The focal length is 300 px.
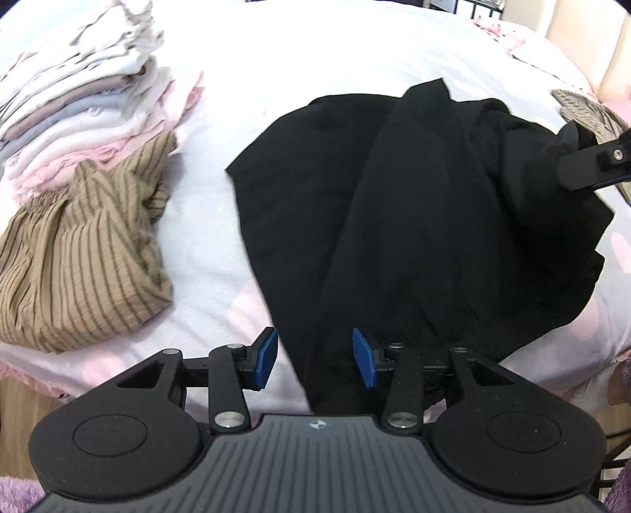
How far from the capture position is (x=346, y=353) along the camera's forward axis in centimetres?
18.3

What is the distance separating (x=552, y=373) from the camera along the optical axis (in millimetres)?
199

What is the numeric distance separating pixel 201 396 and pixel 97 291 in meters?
0.105

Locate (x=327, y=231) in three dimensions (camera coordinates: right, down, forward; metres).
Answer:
(0.008, -0.024, 0.223)

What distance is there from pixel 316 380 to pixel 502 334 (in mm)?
144

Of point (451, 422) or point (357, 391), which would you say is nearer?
point (451, 422)

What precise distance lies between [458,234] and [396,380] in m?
0.177

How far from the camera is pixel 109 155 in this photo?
283 mm

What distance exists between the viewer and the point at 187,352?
18.6cm

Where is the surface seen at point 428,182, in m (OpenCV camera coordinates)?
(0.096, -0.070, 0.236)

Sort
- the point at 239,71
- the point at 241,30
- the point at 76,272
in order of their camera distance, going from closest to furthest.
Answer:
the point at 76,272, the point at 239,71, the point at 241,30

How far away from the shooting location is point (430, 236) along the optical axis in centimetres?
21.5

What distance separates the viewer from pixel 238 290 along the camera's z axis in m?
0.209

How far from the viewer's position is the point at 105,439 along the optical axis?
0.140ft

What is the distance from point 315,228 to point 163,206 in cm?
14.8

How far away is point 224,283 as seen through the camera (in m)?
0.212

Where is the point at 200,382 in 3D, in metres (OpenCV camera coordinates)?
(-0.040, 0.041, 0.090)

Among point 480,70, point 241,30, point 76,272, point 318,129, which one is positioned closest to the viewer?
point 76,272

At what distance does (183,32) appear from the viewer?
0.746m

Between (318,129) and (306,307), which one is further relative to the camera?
(318,129)

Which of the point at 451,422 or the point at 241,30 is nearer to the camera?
the point at 451,422

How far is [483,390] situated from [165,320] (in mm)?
204

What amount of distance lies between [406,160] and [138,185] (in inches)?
9.25
